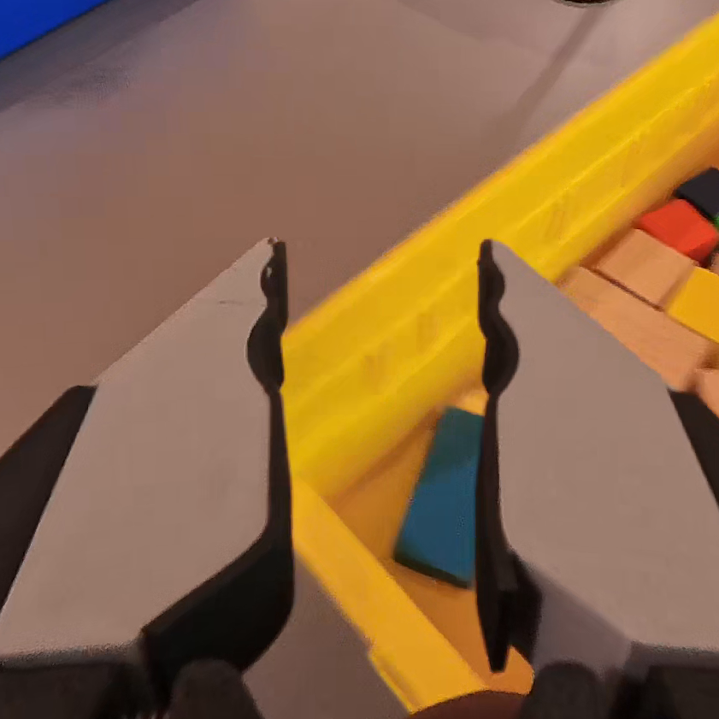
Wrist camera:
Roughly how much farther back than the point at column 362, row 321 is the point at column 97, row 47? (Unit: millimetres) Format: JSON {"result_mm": 218}
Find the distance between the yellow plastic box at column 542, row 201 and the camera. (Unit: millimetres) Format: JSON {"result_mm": 238}
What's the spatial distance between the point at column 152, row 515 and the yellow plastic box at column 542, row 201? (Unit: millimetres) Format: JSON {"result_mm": 198}
